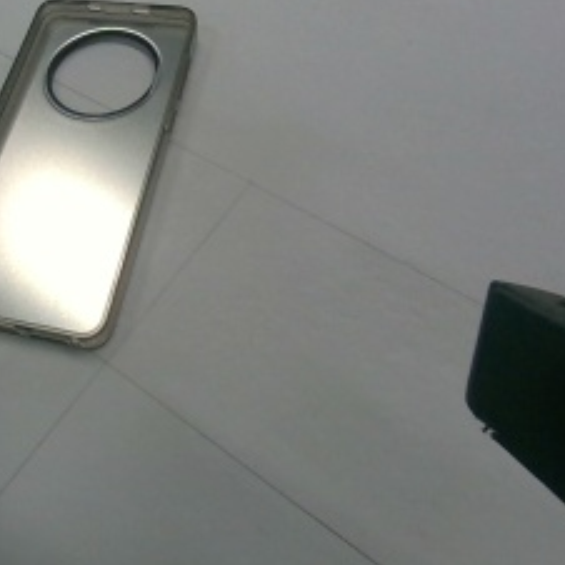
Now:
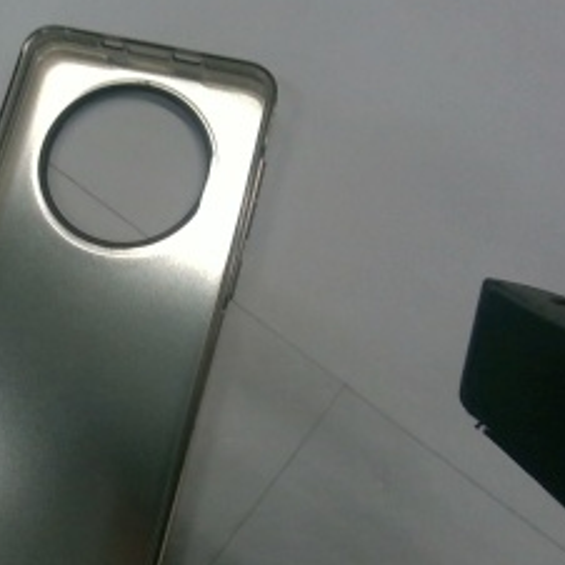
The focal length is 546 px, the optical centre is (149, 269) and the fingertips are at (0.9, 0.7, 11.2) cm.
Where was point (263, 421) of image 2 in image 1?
[195, 208]
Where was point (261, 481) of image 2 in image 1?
[194, 243]
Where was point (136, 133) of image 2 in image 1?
[110, 60]
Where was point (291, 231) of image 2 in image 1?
[210, 102]
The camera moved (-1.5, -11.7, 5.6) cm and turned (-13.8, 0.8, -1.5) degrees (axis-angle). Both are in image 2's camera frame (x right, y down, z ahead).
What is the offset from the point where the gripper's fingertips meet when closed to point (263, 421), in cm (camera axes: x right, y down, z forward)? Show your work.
Same point in image 1: (195, 208)
Lens distortion: small
With the camera's turn undone = (195, 208) rotated by (13.8, -0.8, 1.5) degrees = (193, 70)
Parallax in y = 70 − 421 = -351 px
Pixels from centre = 70 − 269 = -199 px
Depth = (focal length × move down − pixels from centre × move ahead) / parallax = (546 × (-11.7) − (-199) × 5.6) / (-351) = (-6388.2 − (-1114.4)) / (-351) = -5273.8 / (-351) = 15.0 cm
Right of the camera = (x − centre x) × depth / focal length = (263 − 149) × 15.0 / 546 = 3.1 cm
Down from the camera = (y − centre y) × depth / focal length = (421 − 269) × 15.0 / 546 = 4.2 cm
Offset = (right, down, depth) − fingertips = (3.1, 4.2, 15.0) − (0.9, 0.7, 11.2) = (2.2, 3.5, 3.8) cm
Between the fingers? no
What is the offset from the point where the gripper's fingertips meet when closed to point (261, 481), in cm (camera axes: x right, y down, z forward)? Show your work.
Same point in image 1: (194, 243)
Lens distortion: small
With the camera's turn undone = (194, 243) rotated by (13.8, -0.8, 1.5) degrees = (190, 108)
Parallax in y = 108 − 481 = -373 px
Pixels from centre = 108 − 269 = -161 px
Depth = (focal length × move down − pixels from centre × move ahead) / parallax = (546 × (-11.7) − (-161) × 5.6) / (-373) = (-6388.2 − (-901.6)) / (-373) = -5486.6 / (-373) = 14.7 cm
Right of the camera = (x − centre x) × depth / focal length = (261 − 149) × 14.7 / 546 = 3.0 cm
Down from the camera = (y − centre y) × depth / focal length = (481 − 269) × 14.7 / 546 = 5.7 cm
Offset = (right, down, depth) − fingertips = (3.0, 5.7, 14.7) − (0.9, 0.7, 11.2) = (2.1, 5.0, 3.5) cm
Between the fingers? no
